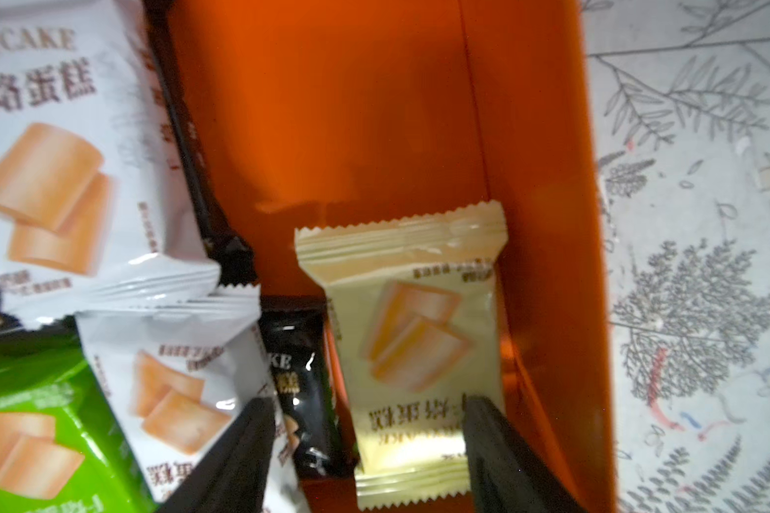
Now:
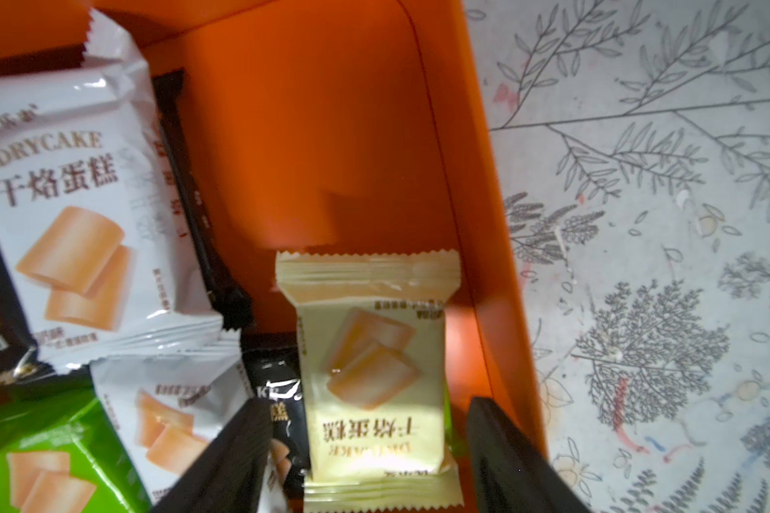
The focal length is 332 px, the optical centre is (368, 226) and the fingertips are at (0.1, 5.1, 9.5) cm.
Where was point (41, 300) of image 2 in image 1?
[2, 236]
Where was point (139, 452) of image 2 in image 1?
[133, 422]
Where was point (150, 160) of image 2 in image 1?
[135, 70]
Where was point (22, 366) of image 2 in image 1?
out of view
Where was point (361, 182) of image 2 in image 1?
[383, 119]
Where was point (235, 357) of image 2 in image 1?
[251, 317]
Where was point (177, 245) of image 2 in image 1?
[167, 177]
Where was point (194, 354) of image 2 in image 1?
[203, 312]
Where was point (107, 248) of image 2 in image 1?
[82, 176]
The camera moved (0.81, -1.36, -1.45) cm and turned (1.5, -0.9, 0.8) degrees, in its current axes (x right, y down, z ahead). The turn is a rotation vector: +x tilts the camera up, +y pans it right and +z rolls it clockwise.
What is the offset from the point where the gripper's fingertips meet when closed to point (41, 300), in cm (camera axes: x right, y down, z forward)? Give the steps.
Same point in image 1: (2, 236)
Lens distortion: small, but non-square pixels can throw off triangulation
Depth by eye ≈ 9.3 cm
Right of the camera ≈ -9.2 cm
Down from the camera ≈ 1.9 cm
Offset = (right, down, depth) - fingertips = (-9.2, 1.9, 9.3) - (0.1, 5.1, 9.5) = (-9.3, -3.2, -0.2) cm
Between the fingers? no
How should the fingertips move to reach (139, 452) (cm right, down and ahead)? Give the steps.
Same point in image 1: (133, 422)
Lens distortion: small, but non-square pixels can throw off triangulation
Depth by eye ≈ 10.9 cm
Right of the camera ≈ -7.5 cm
Down from the camera ≈ 6.9 cm
Offset = (right, down, depth) - fingertips = (-7.5, 6.9, 10.9) - (0.1, 5.1, 9.5) = (-7.6, 1.8, 1.4) cm
Between the fingers? no
